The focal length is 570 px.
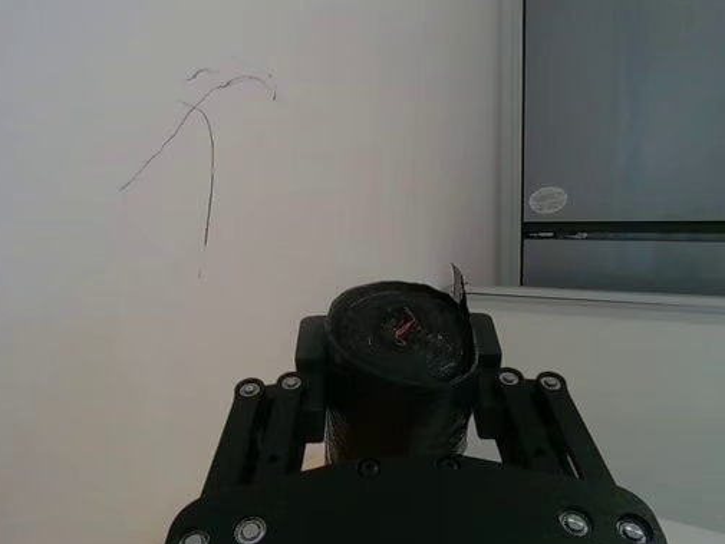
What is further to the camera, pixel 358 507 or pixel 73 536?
pixel 73 536

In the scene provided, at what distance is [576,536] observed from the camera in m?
0.104

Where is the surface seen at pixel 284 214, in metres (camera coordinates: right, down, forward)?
(-0.067, -0.050, 0.493)

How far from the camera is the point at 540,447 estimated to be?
14.0 centimetres

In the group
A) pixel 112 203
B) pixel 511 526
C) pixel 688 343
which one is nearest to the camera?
pixel 511 526

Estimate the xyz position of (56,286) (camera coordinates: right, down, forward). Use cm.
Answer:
(-17.8, 0.8, 33.3)

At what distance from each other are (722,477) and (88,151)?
736 millimetres

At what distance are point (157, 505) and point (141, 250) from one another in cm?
20.1

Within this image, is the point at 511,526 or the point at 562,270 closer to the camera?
the point at 511,526

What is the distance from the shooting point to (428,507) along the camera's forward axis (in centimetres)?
11.0

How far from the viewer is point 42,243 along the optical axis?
321 millimetres

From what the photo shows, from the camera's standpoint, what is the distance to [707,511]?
65.7 centimetres

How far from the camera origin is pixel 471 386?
157 mm

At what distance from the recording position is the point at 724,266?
0.841 meters

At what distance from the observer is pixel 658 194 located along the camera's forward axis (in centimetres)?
87.6

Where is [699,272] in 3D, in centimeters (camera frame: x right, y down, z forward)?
(52.5, 0.0, 85.8)

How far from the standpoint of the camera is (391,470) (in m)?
0.119

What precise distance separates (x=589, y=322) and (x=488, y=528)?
0.661m

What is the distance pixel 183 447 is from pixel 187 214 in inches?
7.28

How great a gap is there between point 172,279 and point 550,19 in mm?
817

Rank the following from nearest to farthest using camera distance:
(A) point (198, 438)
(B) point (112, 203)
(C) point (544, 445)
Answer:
(C) point (544, 445) < (B) point (112, 203) < (A) point (198, 438)

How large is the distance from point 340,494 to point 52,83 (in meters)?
0.298

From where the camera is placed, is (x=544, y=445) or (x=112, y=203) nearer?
(x=544, y=445)
